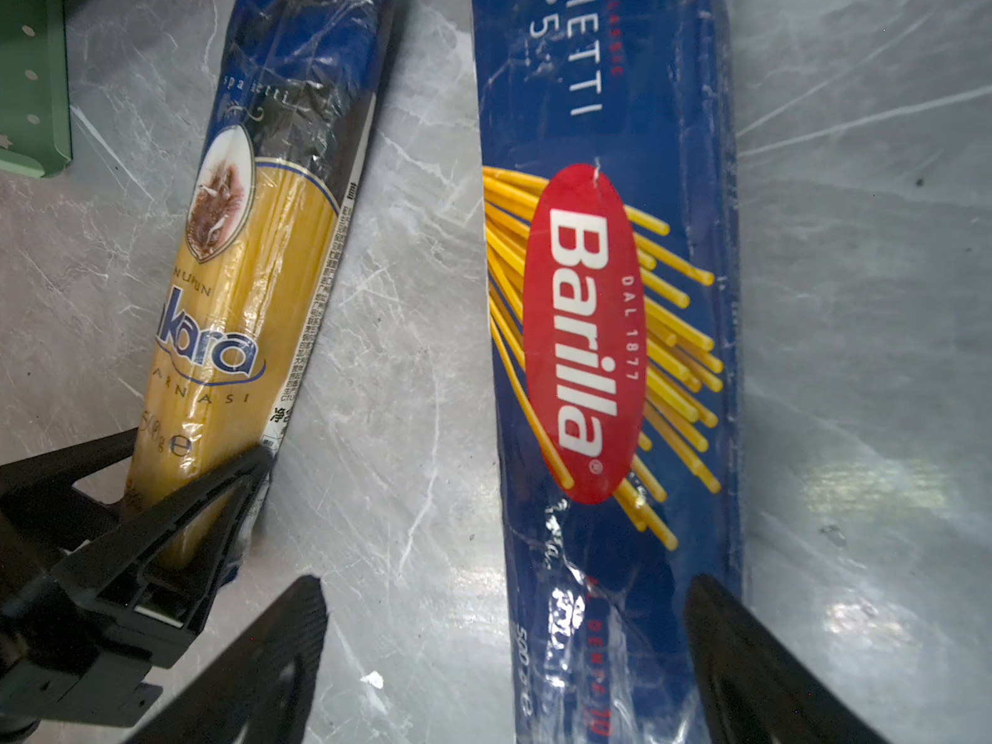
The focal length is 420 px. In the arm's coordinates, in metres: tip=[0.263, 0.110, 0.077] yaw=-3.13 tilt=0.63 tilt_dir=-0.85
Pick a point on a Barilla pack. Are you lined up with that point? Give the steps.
Barilla pack: pixel (610, 200)
Spot straight below the gripper: (542, 554)
Error right in the picture ~ 0.018 m
Error up in the picture ~ 0.089 m
Picture right, in the arm's axes = (cos(yaw), sin(yaw)) = (cos(-3.13), sin(-3.13)) = (-1.000, -0.012)
Picture up, in the arm's axes = (-sin(yaw), cos(yaw)) = (0.012, -1.000)
Move = error right * picture right + error up * picture up = 0.018 * (-1.000, -0.012) + 0.089 * (0.012, -1.000) = (-0.017, -0.089) m
New position = tip + move = (0.263, 0.110) + (-0.017, -0.089) = (0.246, 0.021) m
Distance to move = sqrt((-0.017)**2 + (-0.089)**2) = 0.091 m
Lined up (within 0.02 m)? 0.091 >= 0.02, so no
